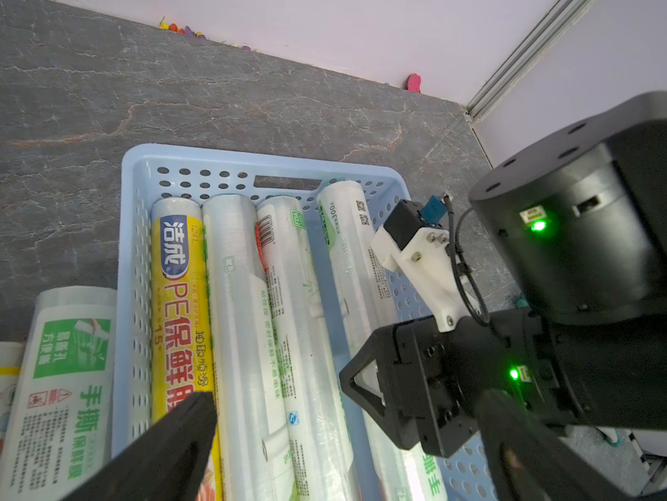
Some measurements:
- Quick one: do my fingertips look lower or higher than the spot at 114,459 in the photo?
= higher
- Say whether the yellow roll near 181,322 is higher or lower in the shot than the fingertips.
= higher
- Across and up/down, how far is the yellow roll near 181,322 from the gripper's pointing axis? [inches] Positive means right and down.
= [-4.6, 2.0]
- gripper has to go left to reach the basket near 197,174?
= yes
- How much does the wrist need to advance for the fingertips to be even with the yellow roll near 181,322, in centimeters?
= 9.9
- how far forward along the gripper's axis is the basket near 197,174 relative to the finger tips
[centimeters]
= 17.1
